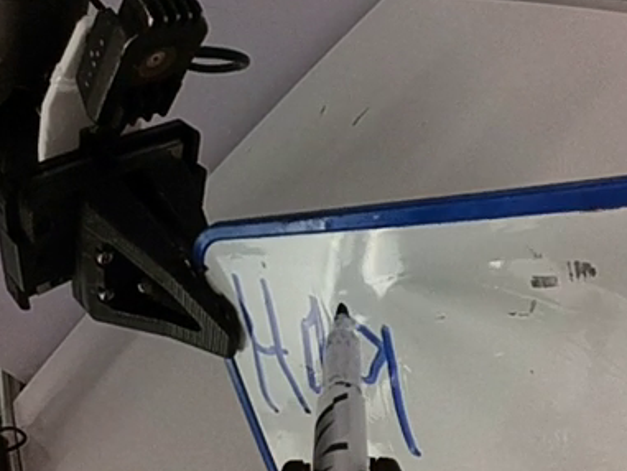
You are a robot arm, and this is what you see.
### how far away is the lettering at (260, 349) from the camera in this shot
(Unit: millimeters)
204

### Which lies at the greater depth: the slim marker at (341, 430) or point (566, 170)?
point (566, 170)

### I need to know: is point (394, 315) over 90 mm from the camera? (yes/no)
yes

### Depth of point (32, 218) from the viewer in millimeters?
200

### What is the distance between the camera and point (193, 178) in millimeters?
249

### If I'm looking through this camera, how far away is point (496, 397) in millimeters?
150

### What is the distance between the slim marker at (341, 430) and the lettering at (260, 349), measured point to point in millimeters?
101

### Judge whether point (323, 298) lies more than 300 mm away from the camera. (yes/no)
no

